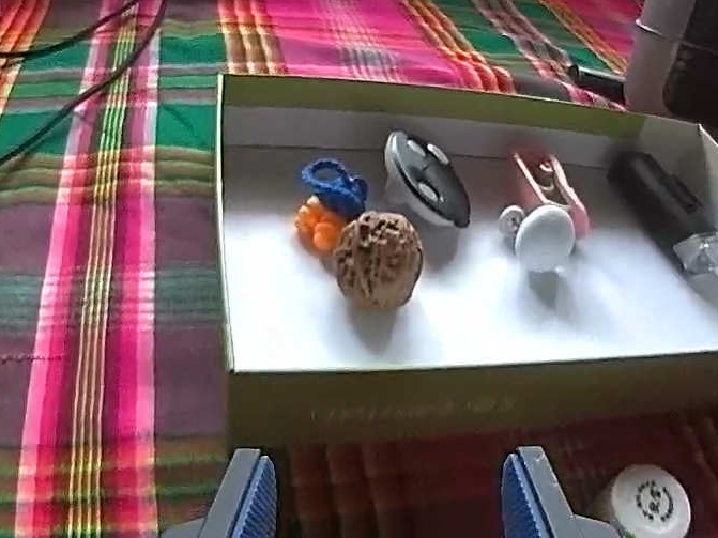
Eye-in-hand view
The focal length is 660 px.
Which is the more distant of the box located at (485, 365) and the walnut-like ball? In this photo, of the box located at (485, 365) and the walnut-like ball, the more distant one is the walnut-like ball.
gripper aperture needed for the walnut-like ball? The true width of the walnut-like ball is 2.8 cm.
Determine the distance from the walnut-like ball located at (378, 254) to the box located at (485, 365). Going straight from the walnut-like ball located at (378, 254) to the box located at (485, 365) covers 5.7 cm.
